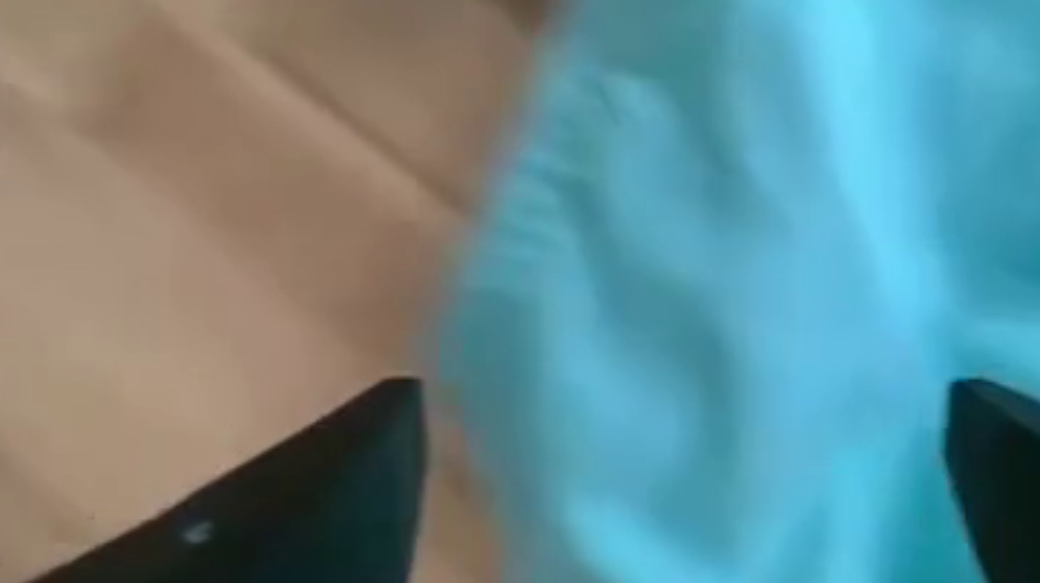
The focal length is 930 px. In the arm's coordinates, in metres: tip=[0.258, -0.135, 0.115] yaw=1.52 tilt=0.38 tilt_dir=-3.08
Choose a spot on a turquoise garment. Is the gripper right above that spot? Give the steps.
Turquoise garment: at (834, 314)
Spot straight below the gripper: (689, 370)
Gap right in the image: about 0.027 m
Gap up in the image: about 0.009 m
Image right, in the arm's axes = (cos(yaw), sin(yaw)) = (cos(1.52), sin(1.52)) = (0.051, 0.999)
Image up, in the arm's axes = (-sin(yaw), cos(yaw)) = (-0.999, 0.051)
Move = gap right * image right + gap up * image up = 0.027 * (0.051, 0.999) + 0.009 * (-0.999, 0.051) = (-0.008, 0.027) m
New position = tip + move = (0.258, -0.135) + (-0.008, 0.027) = (0.250, -0.108) m
Length of the move = sqrt((-0.008)^2 + 0.027^2) = 0.028 m
Lined up (within 0.02 m)? 0.028 >= 0.02, so no
